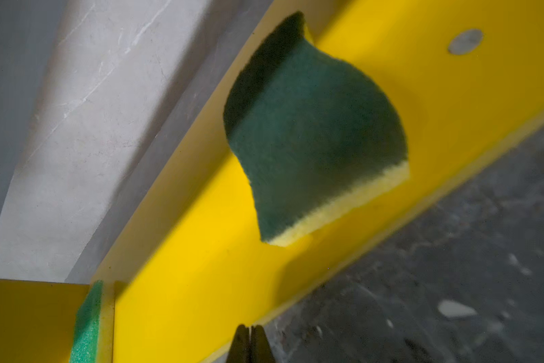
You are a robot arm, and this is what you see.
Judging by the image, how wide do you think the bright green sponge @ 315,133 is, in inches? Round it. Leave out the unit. 3
